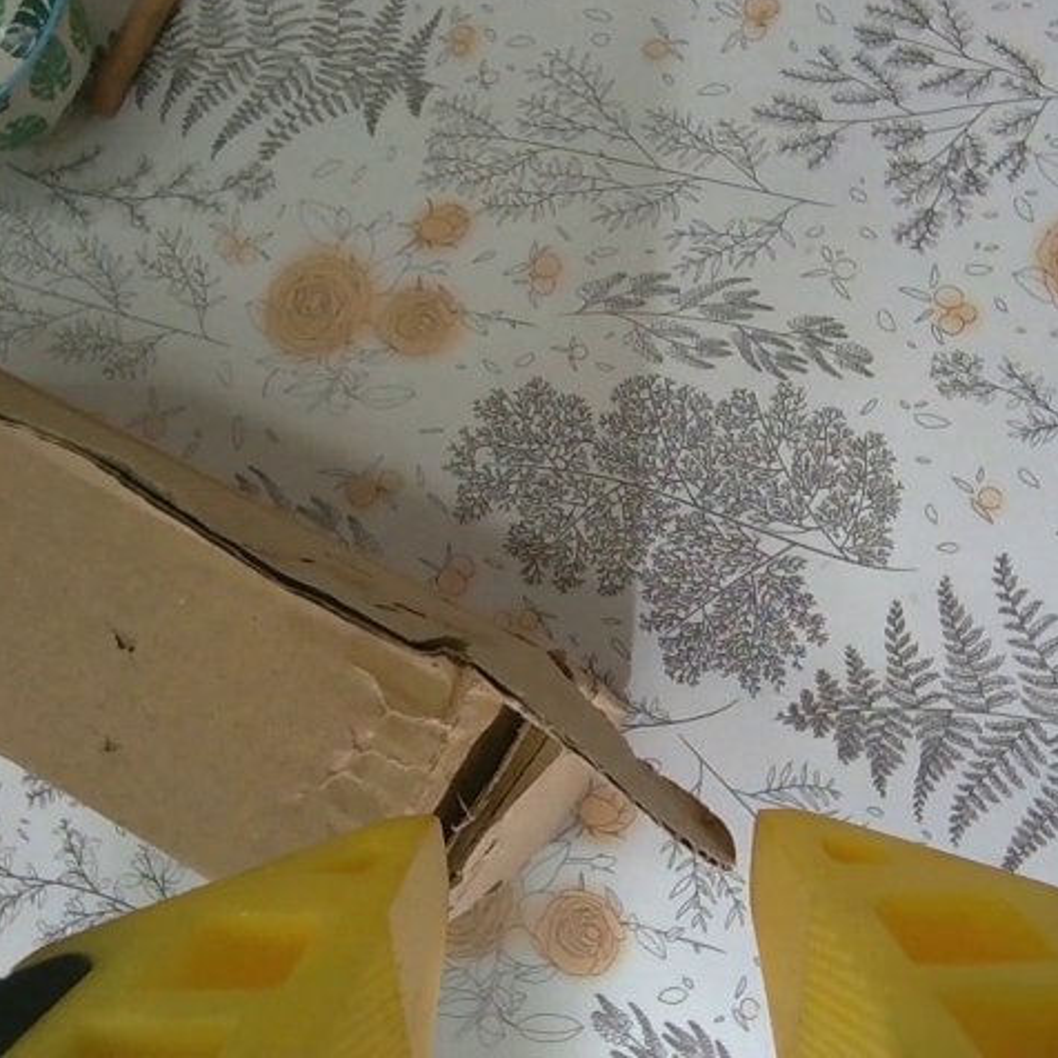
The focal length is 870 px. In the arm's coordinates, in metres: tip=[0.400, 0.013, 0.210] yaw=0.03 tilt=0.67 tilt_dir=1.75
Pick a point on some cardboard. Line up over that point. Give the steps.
Cardboard: at (178, 652)
Where the gripper would land: (660, 762)
Error right in the picture ≈ -0.072 m
Error up in the picture ≈ 0.025 m
Picture right, in the arm's axes = (cos(yaw), sin(yaw)) = (cos(0.03), sin(0.03)) = (1.000, 0.030)
Picture up, in the arm's axes = (-sin(yaw), cos(yaw)) = (-0.030, 1.000)
Move = error right * picture right + error up * picture up = -0.072 * (1.000, 0.030) + 0.025 * (-0.030, 1.000) = (-0.073, 0.023) m
New position = tip + move = (0.400, 0.013) + (-0.073, 0.023) = (0.327, 0.036) m
Length of the move = sqrt((-0.073)^2 + 0.023^2) = 0.077 m
Lined up before the move (within 0.02 m)? 0.077 >= 0.02, so no
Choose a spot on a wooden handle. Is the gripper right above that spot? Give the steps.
Wooden handle: at (105, 101)
Where the gripper would land: (660, 762)
Error right in the picture ≈ -0.220 m
Error up in the picture ≈ 0.265 m
Picture right, in the arm's axes = (cos(yaw), sin(yaw)) = (cos(0.03), sin(0.03)) = (1.000, 0.030)
Picture up, in the arm's axes = (-sin(yaw), cos(yaw)) = (-0.030, 1.000)
Move = error right * picture right + error up * picture up = -0.220 * (1.000, 0.030) + 0.265 * (-0.030, 1.000) = (-0.228, 0.258) m
New position = tip + move = (0.400, 0.013) + (-0.228, 0.258) = (0.172, 0.271) m
Length of the move = sqrt((-0.228)^2 + 0.258^2) = 0.344 m
Lined up (within 0.02 m)? 0.344 >= 0.02, so no
